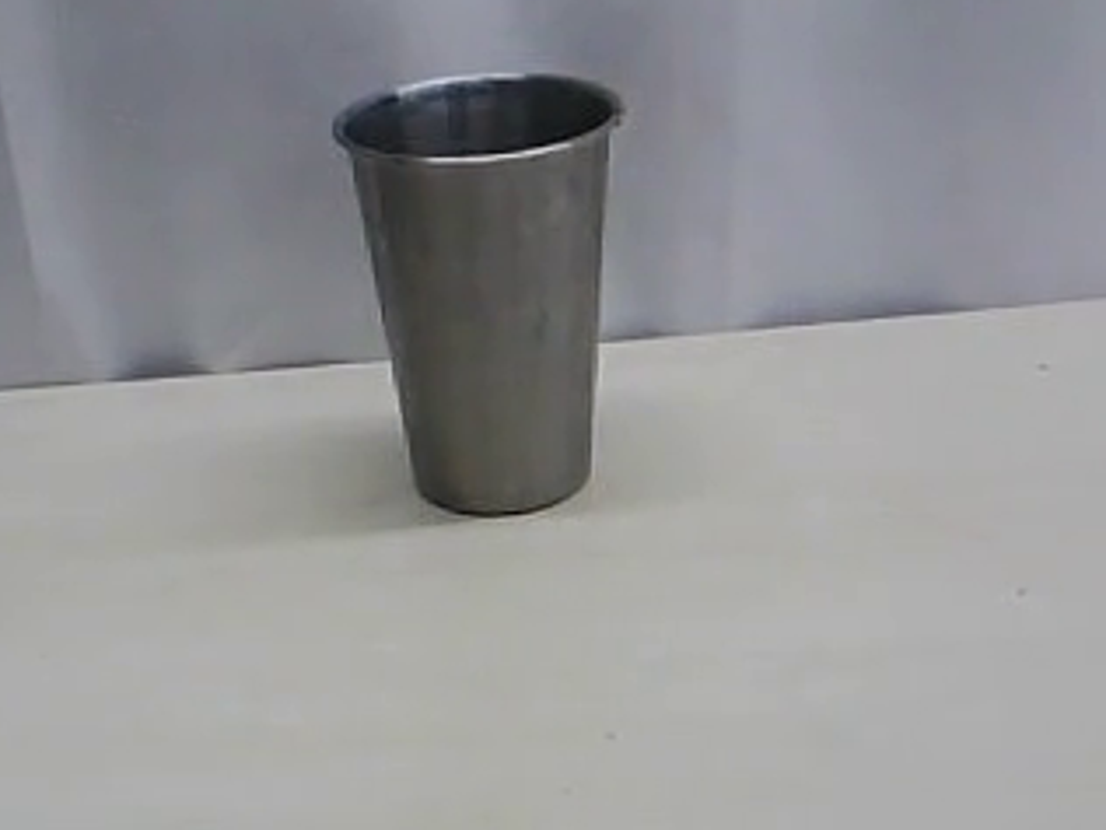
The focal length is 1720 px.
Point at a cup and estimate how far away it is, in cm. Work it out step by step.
Pixel: (488, 285)
Endpoints: (477, 78), (477, 516)
Apparent size = 516 - 78 = 438 px
Physical size ~ 14.2 cm
Distance from the camera = focal length * physical size / apparent size = 1720 * 14.2 / 438 = 55.8 cm
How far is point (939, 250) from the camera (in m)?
0.677
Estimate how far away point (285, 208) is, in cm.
65.5
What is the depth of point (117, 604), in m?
0.548
